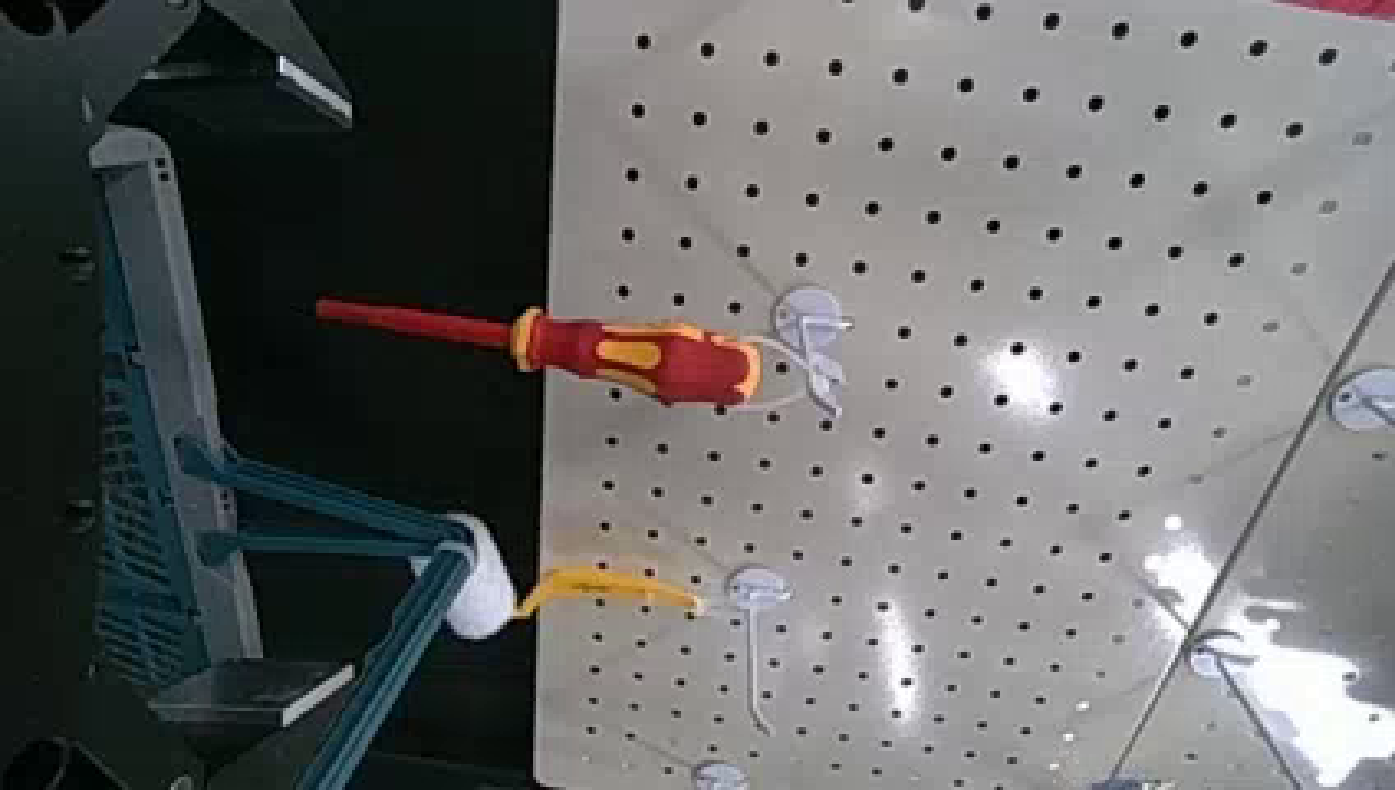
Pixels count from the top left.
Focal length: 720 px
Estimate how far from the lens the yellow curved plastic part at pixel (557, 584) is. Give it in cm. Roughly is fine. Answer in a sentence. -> The yellow curved plastic part at pixel (557, 584) appears at a camera distance of 42 centimeters.
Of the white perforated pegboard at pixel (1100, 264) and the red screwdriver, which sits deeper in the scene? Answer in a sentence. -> Between the white perforated pegboard at pixel (1100, 264) and the red screwdriver, the object deeper in the scene is the white perforated pegboard.
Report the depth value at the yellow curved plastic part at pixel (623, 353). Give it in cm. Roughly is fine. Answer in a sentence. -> The depth at the yellow curved plastic part at pixel (623, 353) is 29 centimeters.
